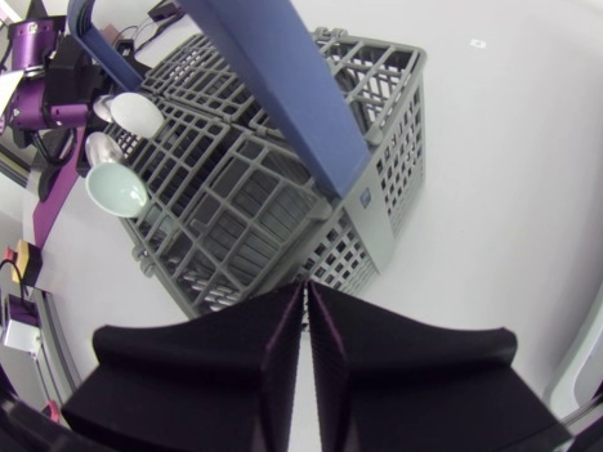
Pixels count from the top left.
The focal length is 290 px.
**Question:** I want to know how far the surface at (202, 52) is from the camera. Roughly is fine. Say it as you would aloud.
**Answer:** nineteen centimetres

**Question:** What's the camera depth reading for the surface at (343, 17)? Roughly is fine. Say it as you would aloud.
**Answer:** thirty-four centimetres

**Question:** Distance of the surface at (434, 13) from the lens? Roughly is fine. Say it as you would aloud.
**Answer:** twenty-eight centimetres

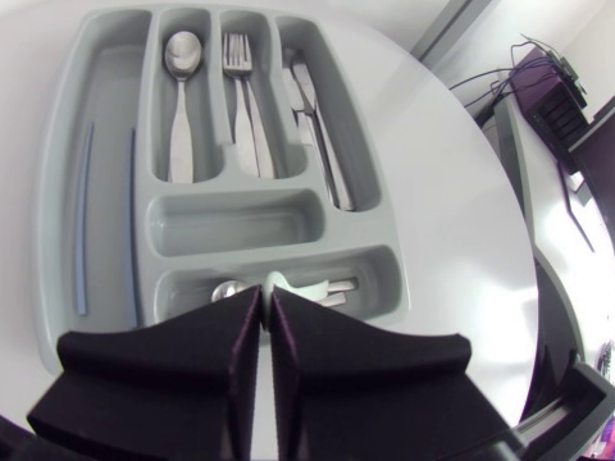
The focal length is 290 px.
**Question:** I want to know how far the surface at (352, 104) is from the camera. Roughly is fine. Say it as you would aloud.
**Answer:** twenty-seven centimetres

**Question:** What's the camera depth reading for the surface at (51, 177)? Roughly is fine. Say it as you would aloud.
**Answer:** fifteen centimetres

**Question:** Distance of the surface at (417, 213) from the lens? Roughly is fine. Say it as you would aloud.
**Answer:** thirty-two centimetres

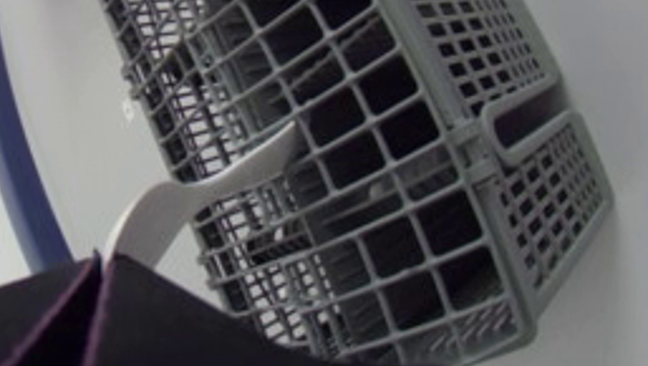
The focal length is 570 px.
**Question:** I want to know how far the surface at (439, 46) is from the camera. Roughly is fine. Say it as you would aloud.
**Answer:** eighteen centimetres

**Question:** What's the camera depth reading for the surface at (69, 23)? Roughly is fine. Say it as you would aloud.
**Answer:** fifty-five centimetres

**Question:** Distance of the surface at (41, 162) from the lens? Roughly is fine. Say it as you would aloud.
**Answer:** seventy centimetres

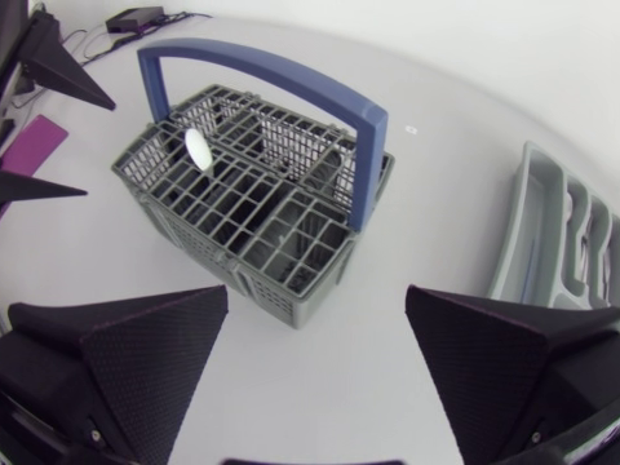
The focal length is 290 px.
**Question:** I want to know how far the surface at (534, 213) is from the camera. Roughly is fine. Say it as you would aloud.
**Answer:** thirty-six centimetres

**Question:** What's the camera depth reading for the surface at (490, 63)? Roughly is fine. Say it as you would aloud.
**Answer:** forty-eight centimetres

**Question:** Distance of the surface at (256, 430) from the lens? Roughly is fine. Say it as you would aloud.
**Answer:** twenty-three centimetres

